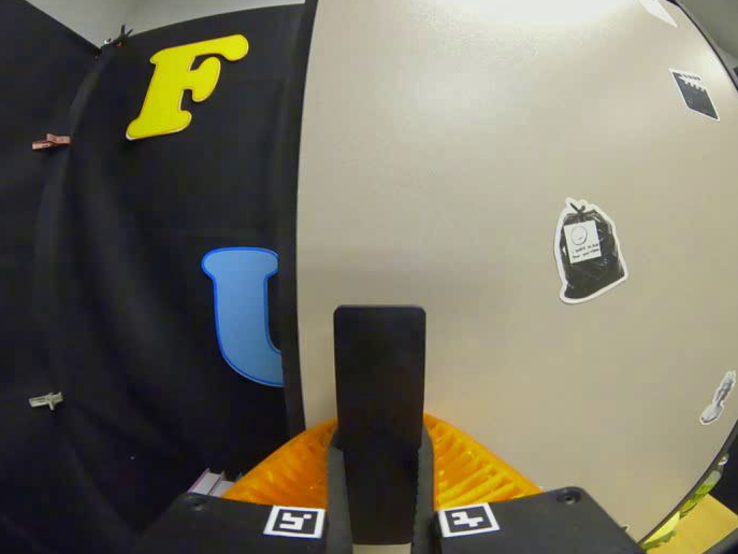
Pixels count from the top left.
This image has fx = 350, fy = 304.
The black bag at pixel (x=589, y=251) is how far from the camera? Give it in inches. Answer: The black bag at pixel (x=589, y=251) sits about 6.1 in away.
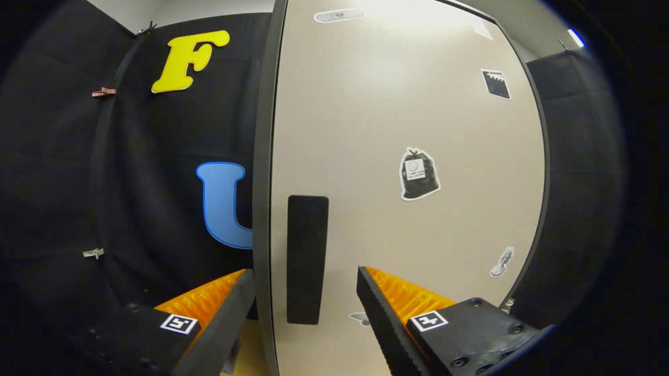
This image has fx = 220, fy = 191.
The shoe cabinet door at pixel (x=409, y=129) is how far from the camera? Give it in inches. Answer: The shoe cabinet door at pixel (x=409, y=129) sits about 7.6 in away.
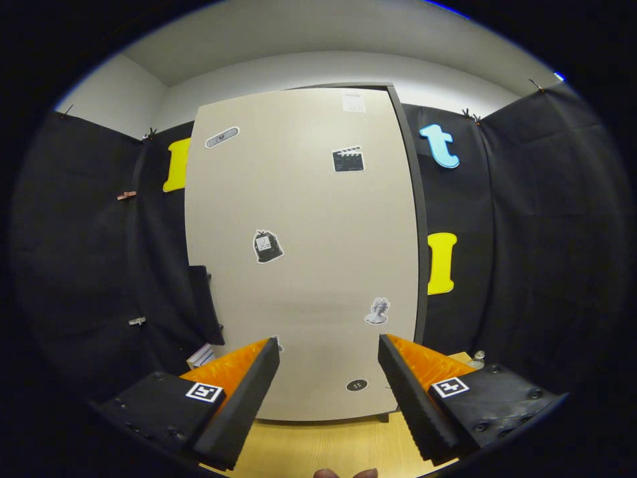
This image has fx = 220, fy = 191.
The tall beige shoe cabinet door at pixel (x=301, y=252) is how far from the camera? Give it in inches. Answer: The tall beige shoe cabinet door at pixel (x=301, y=252) sits about 13.1 in away.
